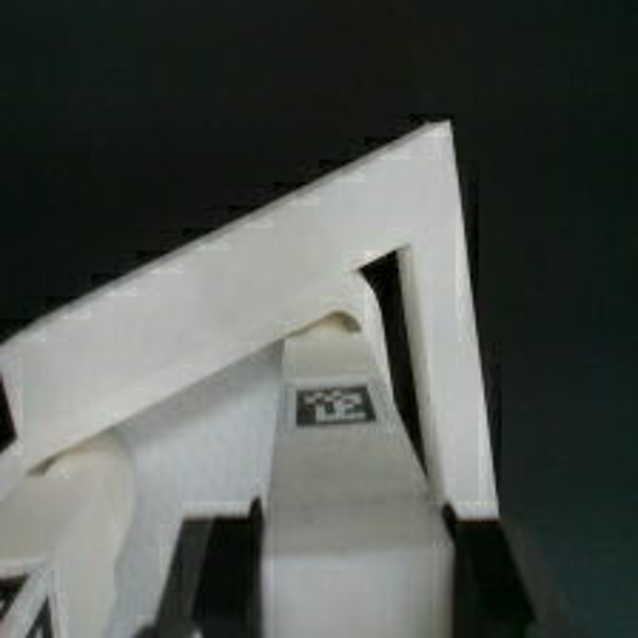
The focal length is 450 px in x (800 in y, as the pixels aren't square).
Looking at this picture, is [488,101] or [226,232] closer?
[226,232]

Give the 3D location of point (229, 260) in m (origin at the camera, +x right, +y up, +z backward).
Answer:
(-0.035, 0.011, -0.168)

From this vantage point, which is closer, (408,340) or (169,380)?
(169,380)

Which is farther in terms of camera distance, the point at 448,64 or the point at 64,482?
the point at 448,64

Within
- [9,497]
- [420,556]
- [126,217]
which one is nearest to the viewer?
[420,556]

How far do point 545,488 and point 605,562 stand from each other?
0.041 m

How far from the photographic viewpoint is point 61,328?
6.51 inches

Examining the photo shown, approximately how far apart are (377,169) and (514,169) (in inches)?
2.79

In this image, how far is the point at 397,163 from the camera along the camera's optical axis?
170 millimetres

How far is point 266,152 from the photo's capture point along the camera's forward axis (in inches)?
7.49

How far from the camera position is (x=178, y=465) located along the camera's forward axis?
0.661ft

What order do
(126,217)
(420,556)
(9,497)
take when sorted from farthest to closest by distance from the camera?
(126,217)
(9,497)
(420,556)

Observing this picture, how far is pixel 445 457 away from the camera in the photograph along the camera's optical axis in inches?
7.19

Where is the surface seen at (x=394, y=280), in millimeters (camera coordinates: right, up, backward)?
(31, 8, -198)

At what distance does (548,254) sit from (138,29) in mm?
184

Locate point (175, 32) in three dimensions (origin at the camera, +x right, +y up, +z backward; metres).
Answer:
(-0.060, 0.064, -0.183)

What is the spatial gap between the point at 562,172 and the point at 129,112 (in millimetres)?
187

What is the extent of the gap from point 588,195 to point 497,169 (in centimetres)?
4.3

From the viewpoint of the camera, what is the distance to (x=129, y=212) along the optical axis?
18.9 cm

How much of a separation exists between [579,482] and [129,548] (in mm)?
212

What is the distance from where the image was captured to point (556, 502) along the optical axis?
21.9 centimetres

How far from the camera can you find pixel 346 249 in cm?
17.1

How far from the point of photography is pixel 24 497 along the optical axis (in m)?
0.159
